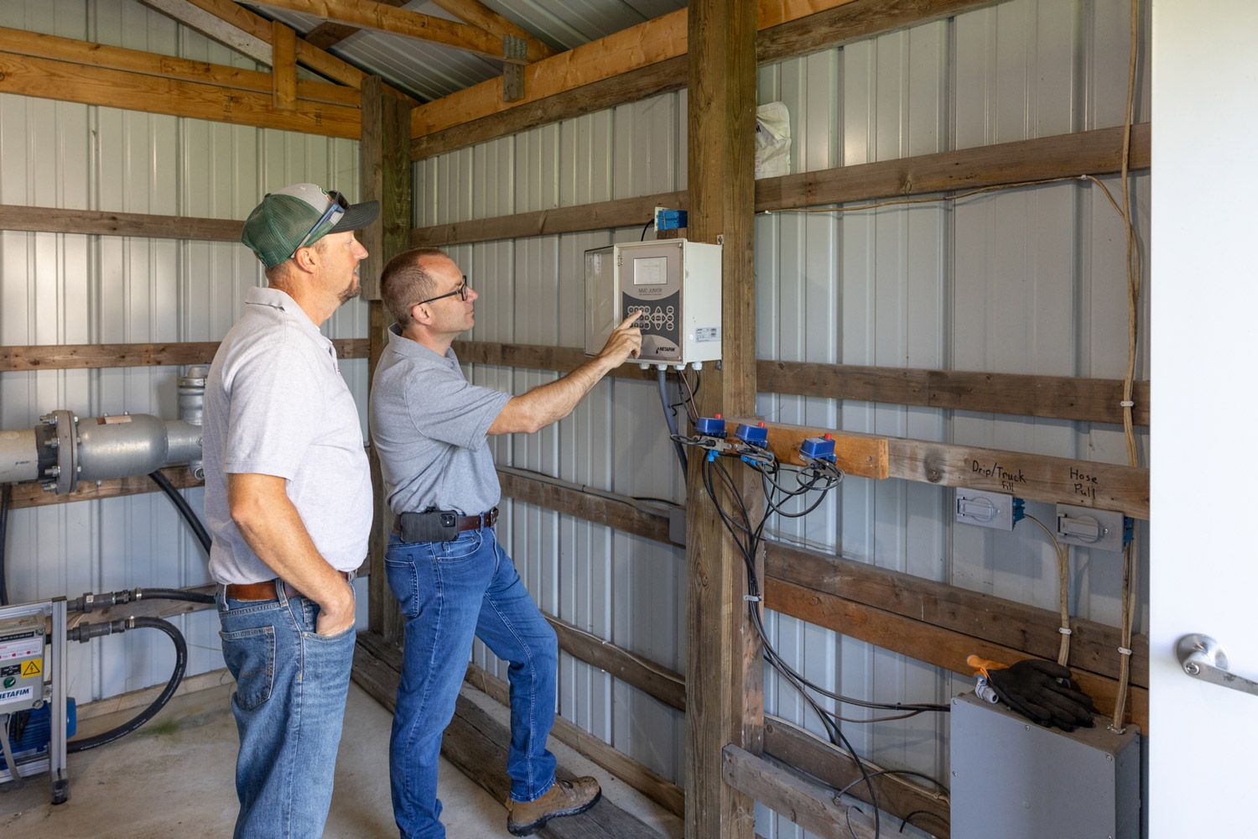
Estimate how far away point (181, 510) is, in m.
4.094
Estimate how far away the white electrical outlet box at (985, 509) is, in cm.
211.9
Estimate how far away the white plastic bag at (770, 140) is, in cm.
258.8
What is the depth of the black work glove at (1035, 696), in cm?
191.0
